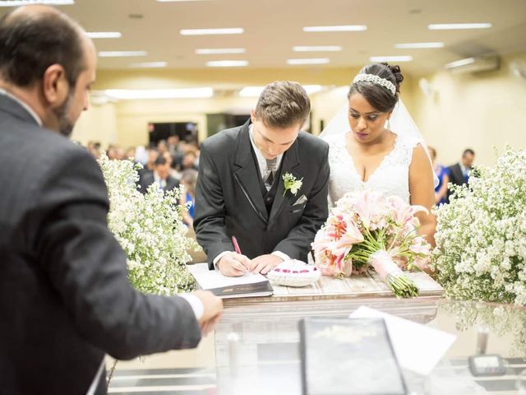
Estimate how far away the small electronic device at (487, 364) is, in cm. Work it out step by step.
Edge pixels: (468, 366), (505, 364)
Physical size ≈ 10.2 cm
Apparent size = √((505 − 468)² + (366 − 364)²) = 37 px
Focal length ≈ 510 px
Distance = focal length × physical size ÷ apparent size = 510 × 10.2 ÷ 37 = 140.6 cm
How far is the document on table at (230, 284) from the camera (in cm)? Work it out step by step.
Edge pixels: (190, 273), (273, 290)
Physical size ≈ 29.7 cm
Apparent size = √((273 − 190)² + (290 − 273)²) = 85 px
Distance = focal length × physical size ÷ apparent size = 510 × 29.7 ÷ 85 = 178.2 cm
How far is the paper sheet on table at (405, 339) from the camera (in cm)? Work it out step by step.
Edge pixels: (349, 316), (448, 349)
Physical size ≈ 29.4 cm
Apparent size = √((448 − 349)² + (349 − 316)²) = 104 px
Distance = focal length × physical size ÷ apparent size = 510 × 29.4 ÷ 104 = 144.2 cm
